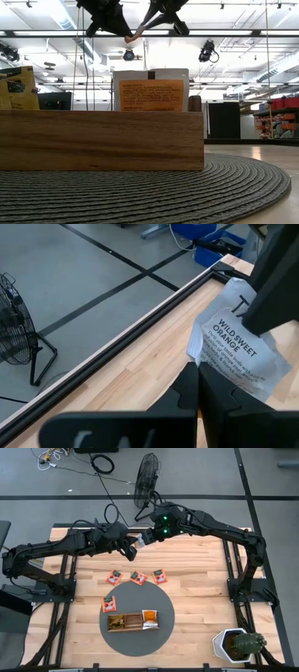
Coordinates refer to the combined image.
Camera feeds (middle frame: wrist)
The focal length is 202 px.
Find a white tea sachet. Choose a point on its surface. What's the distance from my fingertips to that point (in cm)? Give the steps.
Where the fingertips would meet: at (198, 373), depth ≈ 11.0 cm
White tea sachet: at (240, 348), depth ≈ 10.6 cm
Ahead = object depth − fingertip depth = 10.6 − 11.0 = -0.4 cm
Right of the fingertips ≈ 2.2 cm
Down from the fingertips ≈ -1.3 cm
Straight-line distance = √(ahead² + right² + down²) = √((-0.4)² + 2.2² + (-1.3)²) = 2.6 cm
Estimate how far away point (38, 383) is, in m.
1.215
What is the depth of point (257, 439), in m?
0.041
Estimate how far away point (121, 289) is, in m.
1.884
